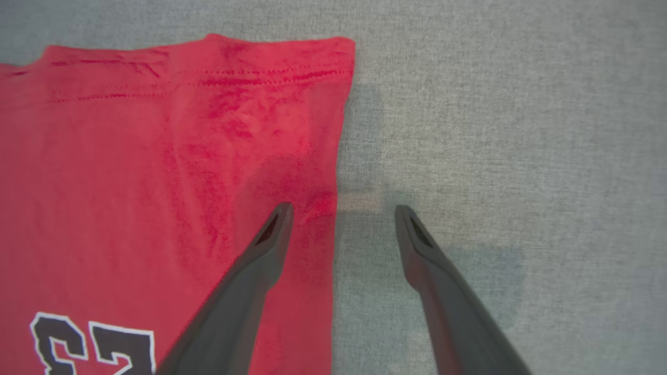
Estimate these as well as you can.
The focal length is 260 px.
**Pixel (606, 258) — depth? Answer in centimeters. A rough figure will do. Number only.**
13

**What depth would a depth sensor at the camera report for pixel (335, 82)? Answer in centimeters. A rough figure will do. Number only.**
13

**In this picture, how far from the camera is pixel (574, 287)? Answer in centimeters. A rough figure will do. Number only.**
13

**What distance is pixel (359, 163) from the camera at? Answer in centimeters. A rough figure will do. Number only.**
13

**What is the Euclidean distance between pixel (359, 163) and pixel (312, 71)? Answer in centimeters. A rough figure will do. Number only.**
5

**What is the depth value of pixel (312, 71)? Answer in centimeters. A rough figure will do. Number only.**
13

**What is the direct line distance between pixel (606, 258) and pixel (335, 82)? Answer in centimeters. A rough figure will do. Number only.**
17

